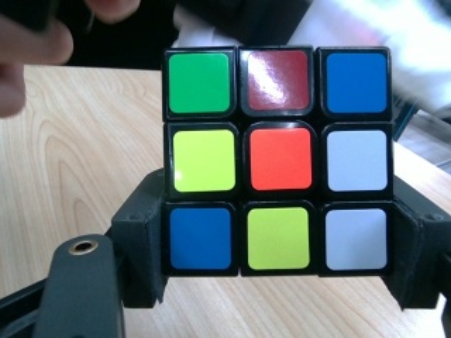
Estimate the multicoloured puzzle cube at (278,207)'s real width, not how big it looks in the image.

0.056 m, roughly.

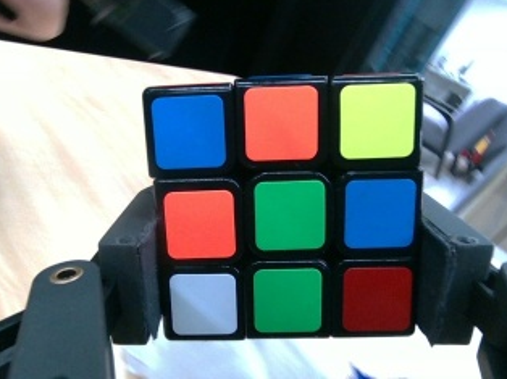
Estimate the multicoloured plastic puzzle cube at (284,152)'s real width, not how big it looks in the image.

0.057 m, roughly.

